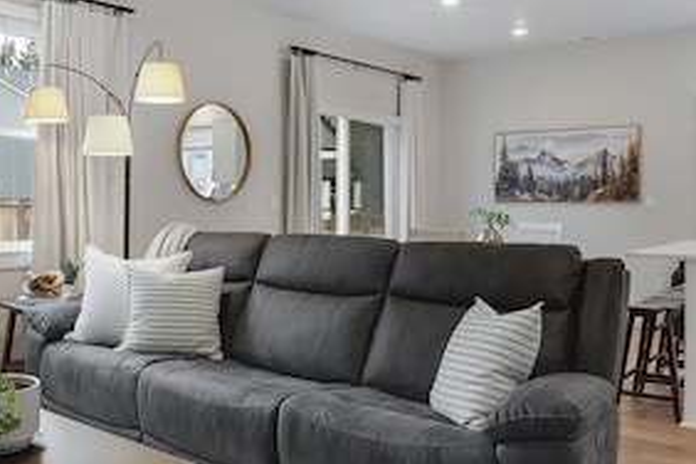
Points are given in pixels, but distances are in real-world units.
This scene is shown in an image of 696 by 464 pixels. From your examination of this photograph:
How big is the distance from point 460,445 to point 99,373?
1687 millimetres

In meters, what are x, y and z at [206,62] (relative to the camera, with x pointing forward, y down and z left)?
(5.62, -1.26, 1.07)

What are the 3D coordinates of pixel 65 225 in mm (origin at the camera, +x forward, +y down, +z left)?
(4484, -38, 1701)

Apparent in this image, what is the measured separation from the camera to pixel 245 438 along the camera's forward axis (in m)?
2.75

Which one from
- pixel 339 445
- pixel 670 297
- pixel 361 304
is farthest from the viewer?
pixel 670 297

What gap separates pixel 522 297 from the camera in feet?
9.57

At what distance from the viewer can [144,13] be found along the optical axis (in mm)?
5112

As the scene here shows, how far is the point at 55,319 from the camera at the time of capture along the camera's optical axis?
3.67 metres

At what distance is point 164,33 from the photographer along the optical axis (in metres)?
5.27

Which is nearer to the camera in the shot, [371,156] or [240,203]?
[240,203]

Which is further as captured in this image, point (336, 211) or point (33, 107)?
point (336, 211)

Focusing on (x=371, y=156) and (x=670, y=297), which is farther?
(x=371, y=156)

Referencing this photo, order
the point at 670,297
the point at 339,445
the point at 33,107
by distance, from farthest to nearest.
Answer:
1. the point at 670,297
2. the point at 33,107
3. the point at 339,445

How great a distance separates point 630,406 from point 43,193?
3.66 metres

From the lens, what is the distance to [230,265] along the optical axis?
3809mm

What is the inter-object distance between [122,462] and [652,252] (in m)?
3.18

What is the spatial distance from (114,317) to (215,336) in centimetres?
51

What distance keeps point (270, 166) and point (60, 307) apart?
275 cm

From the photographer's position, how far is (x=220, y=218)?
228 inches

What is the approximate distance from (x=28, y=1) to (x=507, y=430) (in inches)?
146

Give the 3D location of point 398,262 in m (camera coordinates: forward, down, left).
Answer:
(3.32, 0.13, -0.20)

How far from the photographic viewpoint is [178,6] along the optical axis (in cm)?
538

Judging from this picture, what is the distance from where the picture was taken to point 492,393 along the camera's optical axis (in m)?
2.56
